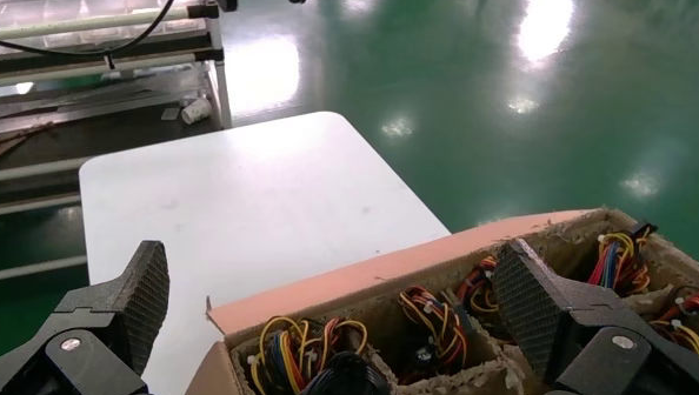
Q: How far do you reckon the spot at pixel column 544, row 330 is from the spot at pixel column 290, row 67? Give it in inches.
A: Approx. 116 in
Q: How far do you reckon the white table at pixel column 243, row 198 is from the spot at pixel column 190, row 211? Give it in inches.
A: Approx. 4 in
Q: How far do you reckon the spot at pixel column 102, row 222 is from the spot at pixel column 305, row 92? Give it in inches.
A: Approx. 77 in
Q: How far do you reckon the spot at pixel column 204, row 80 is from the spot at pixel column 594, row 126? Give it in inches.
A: Approx. 71 in
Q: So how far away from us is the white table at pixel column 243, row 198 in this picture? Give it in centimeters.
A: Approx. 96 cm
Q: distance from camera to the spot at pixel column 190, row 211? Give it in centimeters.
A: Approx. 92 cm
